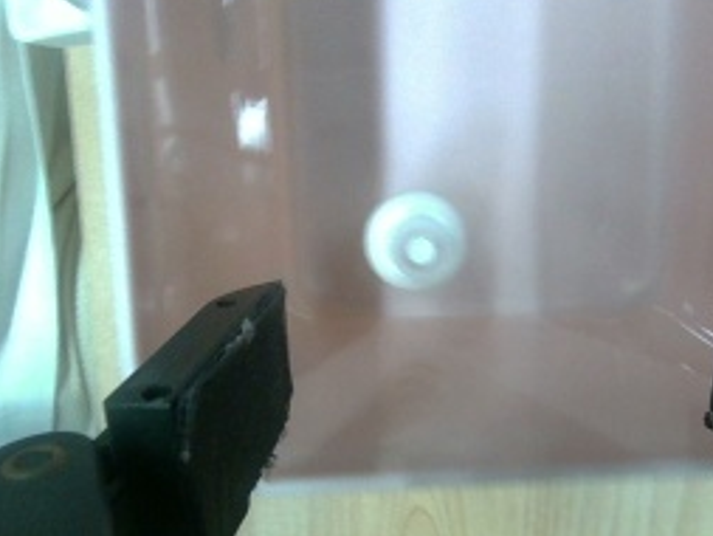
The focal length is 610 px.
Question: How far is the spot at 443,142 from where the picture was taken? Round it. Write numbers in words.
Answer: twenty-three centimetres

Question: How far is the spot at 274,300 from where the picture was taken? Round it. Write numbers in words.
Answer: ten centimetres

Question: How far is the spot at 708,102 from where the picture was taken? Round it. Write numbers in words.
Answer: twenty-two centimetres

